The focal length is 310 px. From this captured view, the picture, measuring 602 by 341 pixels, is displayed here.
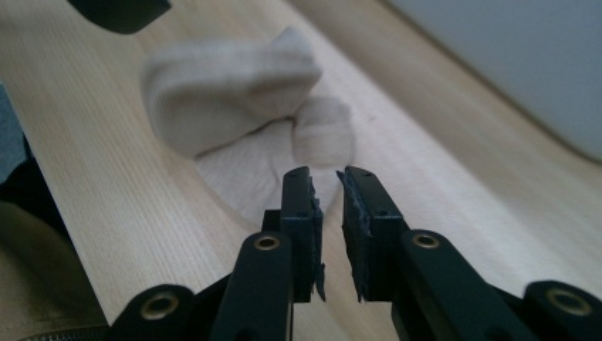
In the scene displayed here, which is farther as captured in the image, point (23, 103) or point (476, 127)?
point (23, 103)

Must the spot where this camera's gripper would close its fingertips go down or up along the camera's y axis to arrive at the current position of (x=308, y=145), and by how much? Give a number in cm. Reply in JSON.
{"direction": "up", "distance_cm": 1.9}

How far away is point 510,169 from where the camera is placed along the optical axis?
15.0 cm

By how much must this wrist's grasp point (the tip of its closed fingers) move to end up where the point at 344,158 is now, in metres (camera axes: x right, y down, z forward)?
(0.013, -0.013, 0.045)

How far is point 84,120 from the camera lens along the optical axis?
0.578ft

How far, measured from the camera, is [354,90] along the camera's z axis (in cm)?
17.3

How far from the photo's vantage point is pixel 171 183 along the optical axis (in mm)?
158

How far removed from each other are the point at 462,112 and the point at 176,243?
0.524 ft

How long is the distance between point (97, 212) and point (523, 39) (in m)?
0.215

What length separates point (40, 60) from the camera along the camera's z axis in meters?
0.195

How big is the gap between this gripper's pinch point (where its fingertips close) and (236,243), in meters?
0.058

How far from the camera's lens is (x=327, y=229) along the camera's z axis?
14.2cm

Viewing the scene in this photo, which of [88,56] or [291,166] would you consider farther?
[88,56]

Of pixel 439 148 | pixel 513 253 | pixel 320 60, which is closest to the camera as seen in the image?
pixel 513 253

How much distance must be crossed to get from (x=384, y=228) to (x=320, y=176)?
0.089 meters

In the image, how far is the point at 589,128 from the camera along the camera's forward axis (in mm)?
135

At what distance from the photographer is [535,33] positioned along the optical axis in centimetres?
12.7

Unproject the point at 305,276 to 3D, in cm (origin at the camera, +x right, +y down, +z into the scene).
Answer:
(0.1, 2.3, 6.6)

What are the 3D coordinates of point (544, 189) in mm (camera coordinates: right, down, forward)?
(116, 9, 146)

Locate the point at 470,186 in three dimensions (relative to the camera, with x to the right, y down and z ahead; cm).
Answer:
(8.2, 0.8, 14.8)

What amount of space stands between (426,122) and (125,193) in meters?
0.160

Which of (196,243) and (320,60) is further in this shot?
(320,60)

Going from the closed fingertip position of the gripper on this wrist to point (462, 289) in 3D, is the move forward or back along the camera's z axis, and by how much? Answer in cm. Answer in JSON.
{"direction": "back", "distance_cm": 6.2}

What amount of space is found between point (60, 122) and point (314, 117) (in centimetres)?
14.6

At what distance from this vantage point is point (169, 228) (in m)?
0.150

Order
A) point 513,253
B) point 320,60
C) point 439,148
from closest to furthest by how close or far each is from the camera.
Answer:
point 513,253
point 439,148
point 320,60

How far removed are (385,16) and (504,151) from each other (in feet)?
0.349
